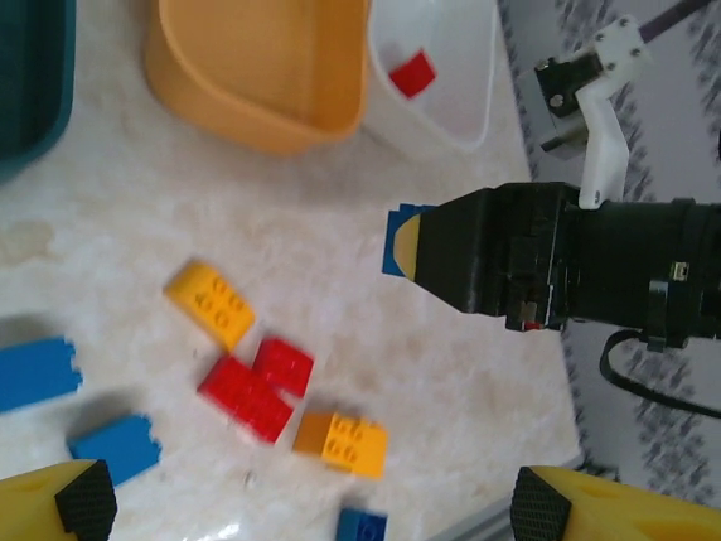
> My fingers vs the small blue brick at x=125, y=444: how far apart, left to right (cm)? Reply in plain English.
10.5 cm left.
> Is the gripper lined up with the yellow brick at x=198, y=290 to within 5 cm?
no
> What forward advance puts the fingertips level with the small blue brick at x=125, y=444 (cm)? Reply in plain English.
That'd be 14.5 cm.
> how far do I still have to push forward to be even with the yellow brick at x=198, y=290
Use cm. Reply in plain English.
23.2 cm or so.
